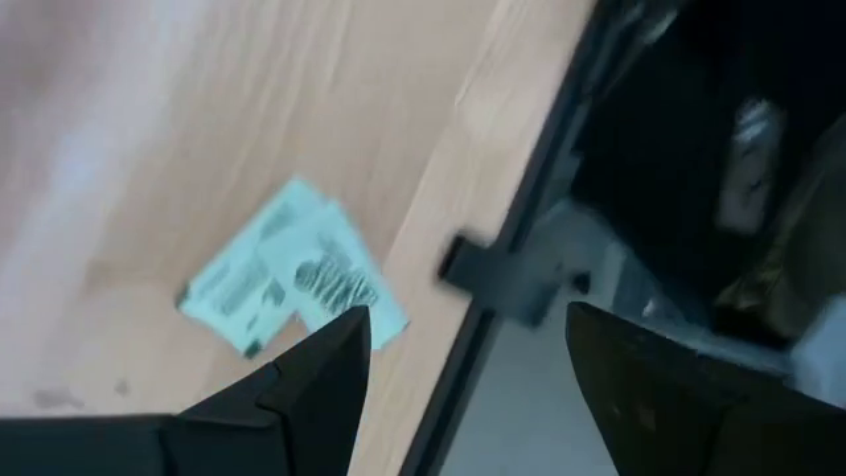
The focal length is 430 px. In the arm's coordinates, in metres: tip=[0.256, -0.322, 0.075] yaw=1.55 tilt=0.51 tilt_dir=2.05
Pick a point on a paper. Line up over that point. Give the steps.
Paper: pixel (315, 255)
Spot straight below the gripper: (365, 267)
Error right in the picture ≈ -0.021 m
Error up in the picture ≈ 0.006 m
Picture right, in the arm's axes = (cos(yaw), sin(yaw)) = (cos(1.55), sin(1.55)) = (0.021, 1.000)
Picture up, in the arm's axes = (-sin(yaw), cos(yaw)) = (-1.000, 0.021)
Move = error right · picture right + error up · picture up = -0.021 · (0.021, 1.000) + 0.006 · (-1.000, 0.021) = (-0.006, -0.021) m
New position = tip + move = (0.256, -0.322) + (-0.006, -0.021) = (0.250, -0.343) m
Distance to move = √((-0.006)² + (-0.021)²) = 0.022 m
Lined up before moving (within 0.02 m)? 0.022 ≥ 0.02, so no
